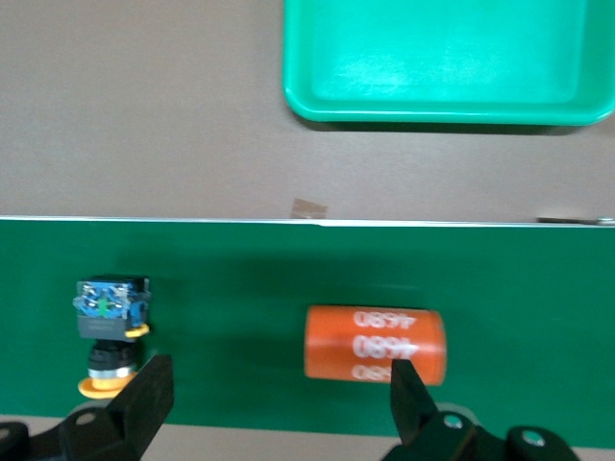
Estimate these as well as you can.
I want to know how far the cylinder at (376, 344) is from the camera. (in millimeters) Tell me briefly.
Depth: 208 mm.
How far from pixel (578, 409) is the cylinder at (376, 344), in millimeters? Tell me briefly.
Around 155 mm.
Which is closer: pixel (578, 409), pixel (31, 181)? Tell me briefly.
The nearer one is pixel (578, 409).
Let me know the depth of pixel (456, 399). (in millimeters) Tell me briefly.
Somewhere near 249 mm.
Estimate the camera's range to pixel (598, 364). (in millimeters) Tell me briefly.
Approximately 241 mm.
How much distance separates the camera from pixel (227, 318), in millimeters? Tell me briefly.
It's roughly 258 mm from the lens.
What's the distance to pixel (37, 354) from the camera position, in millimeters? Tell me briefly.
Approximately 273 mm.
